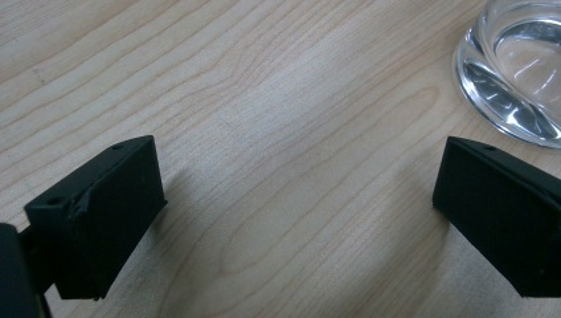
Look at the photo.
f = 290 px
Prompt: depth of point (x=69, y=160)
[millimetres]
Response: 102 millimetres.

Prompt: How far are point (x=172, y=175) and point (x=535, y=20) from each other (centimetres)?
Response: 16 centimetres.

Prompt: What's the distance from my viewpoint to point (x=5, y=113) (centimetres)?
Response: 11 centimetres.

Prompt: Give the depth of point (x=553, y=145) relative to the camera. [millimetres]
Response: 100 millimetres.

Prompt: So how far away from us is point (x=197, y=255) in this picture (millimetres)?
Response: 90 millimetres.

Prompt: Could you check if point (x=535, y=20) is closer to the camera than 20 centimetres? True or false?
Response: True.

